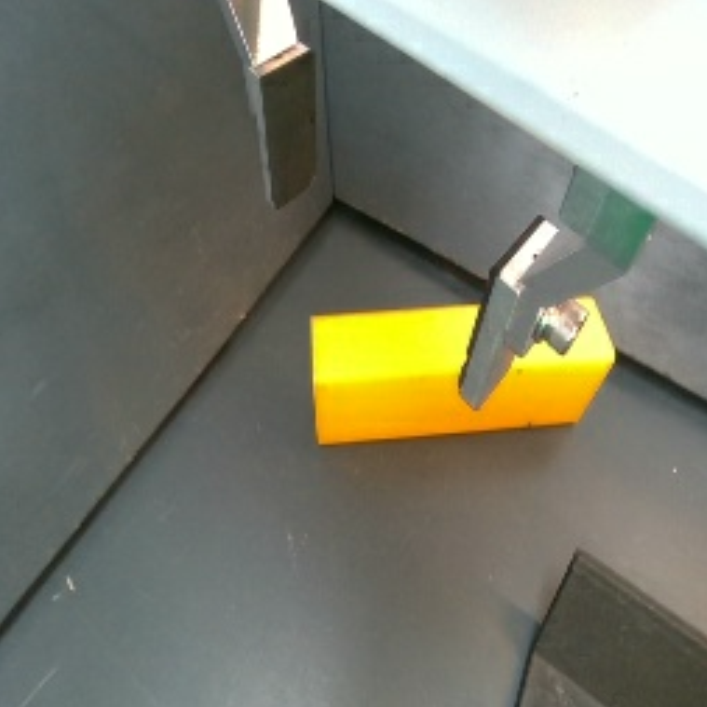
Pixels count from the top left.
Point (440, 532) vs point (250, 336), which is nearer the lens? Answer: point (440, 532)
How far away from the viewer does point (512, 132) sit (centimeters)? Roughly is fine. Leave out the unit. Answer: 28
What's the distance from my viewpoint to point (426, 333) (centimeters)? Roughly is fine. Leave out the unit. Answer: 22
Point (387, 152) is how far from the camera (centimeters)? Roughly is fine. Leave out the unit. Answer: 31
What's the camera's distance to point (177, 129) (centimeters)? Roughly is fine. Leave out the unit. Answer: 25
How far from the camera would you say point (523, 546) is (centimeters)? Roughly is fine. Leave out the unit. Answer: 22
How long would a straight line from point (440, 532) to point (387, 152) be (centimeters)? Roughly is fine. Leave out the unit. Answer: 20
